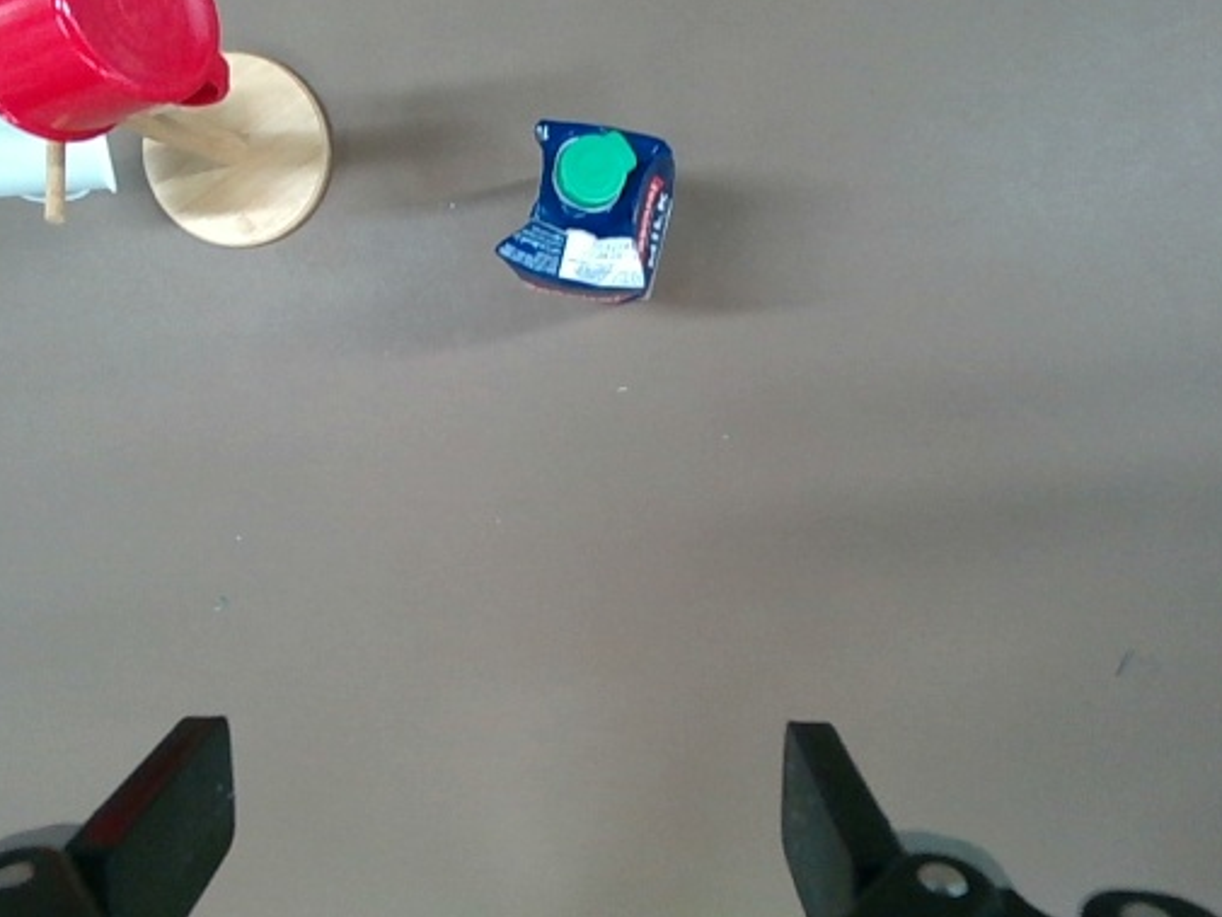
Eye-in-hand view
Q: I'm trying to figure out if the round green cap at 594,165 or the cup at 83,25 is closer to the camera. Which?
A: The cup
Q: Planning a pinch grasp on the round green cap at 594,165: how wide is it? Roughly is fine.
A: ~3 centimetres
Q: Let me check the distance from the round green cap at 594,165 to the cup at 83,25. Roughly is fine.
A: ~20 centimetres
